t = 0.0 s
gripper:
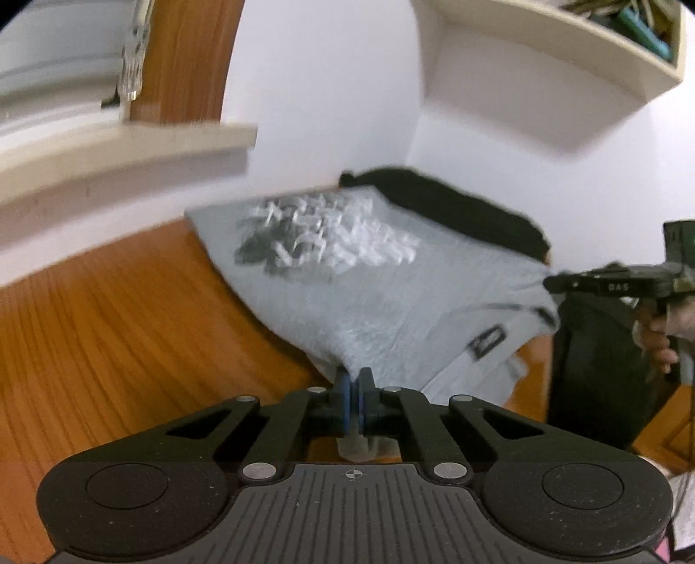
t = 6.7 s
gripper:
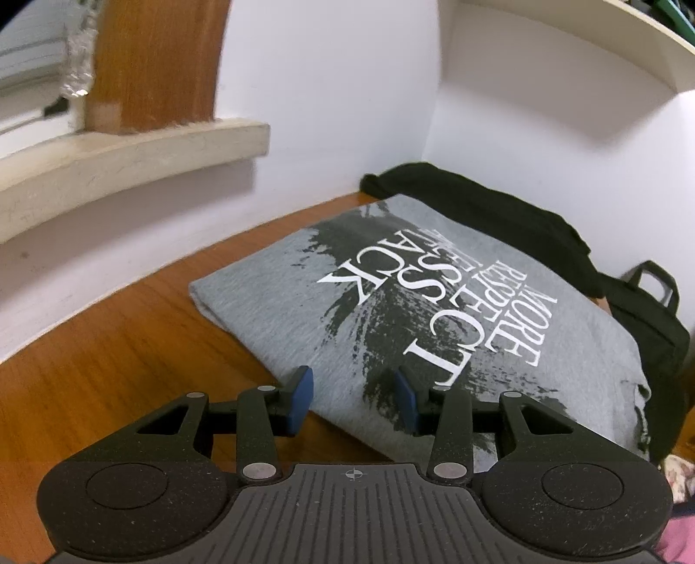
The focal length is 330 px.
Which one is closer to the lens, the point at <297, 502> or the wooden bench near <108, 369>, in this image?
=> The point at <297, 502>, it seems.
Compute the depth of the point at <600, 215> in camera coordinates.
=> It's 53.6 centimeters away.
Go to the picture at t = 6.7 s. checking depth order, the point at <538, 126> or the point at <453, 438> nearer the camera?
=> The point at <453, 438> is in front.
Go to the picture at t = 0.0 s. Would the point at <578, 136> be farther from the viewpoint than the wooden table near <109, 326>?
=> yes
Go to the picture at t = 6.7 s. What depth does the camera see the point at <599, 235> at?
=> Estimated at 55.8 centimeters.
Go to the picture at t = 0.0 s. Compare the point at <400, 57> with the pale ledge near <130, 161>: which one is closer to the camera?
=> The pale ledge near <130, 161> is closer to the camera.
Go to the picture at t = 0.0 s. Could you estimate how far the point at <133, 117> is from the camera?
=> It's about 23.8 centimeters away.
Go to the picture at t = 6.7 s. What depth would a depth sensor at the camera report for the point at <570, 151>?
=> It's about 50.1 centimeters away.
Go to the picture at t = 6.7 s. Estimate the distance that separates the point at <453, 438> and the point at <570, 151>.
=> That's roughly 67.9 centimeters.
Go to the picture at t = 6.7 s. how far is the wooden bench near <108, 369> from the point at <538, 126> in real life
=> Around 73.4 centimeters, point to point.
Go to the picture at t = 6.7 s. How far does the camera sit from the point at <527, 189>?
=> Around 58.4 centimeters.
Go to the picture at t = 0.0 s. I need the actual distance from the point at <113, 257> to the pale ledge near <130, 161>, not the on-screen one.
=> It comes to 9.8 centimeters.
